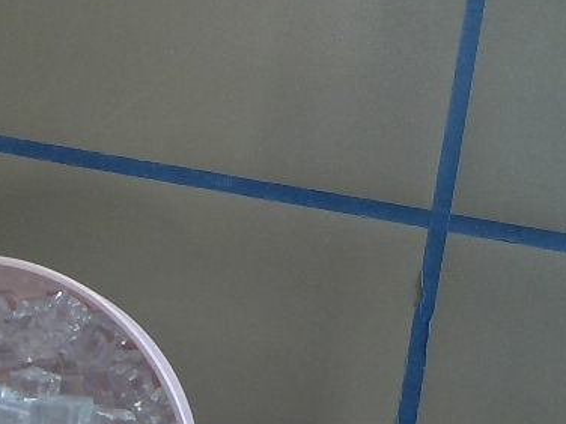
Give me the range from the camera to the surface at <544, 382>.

36.1 cm

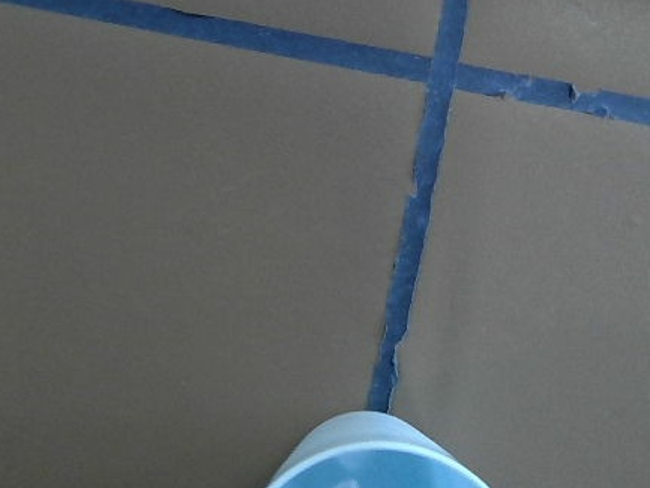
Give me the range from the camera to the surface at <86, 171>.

25.6 cm

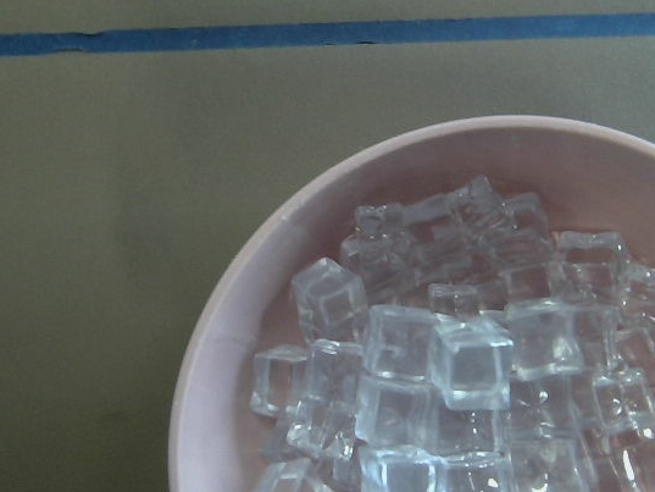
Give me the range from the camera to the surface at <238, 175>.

25.8 cm

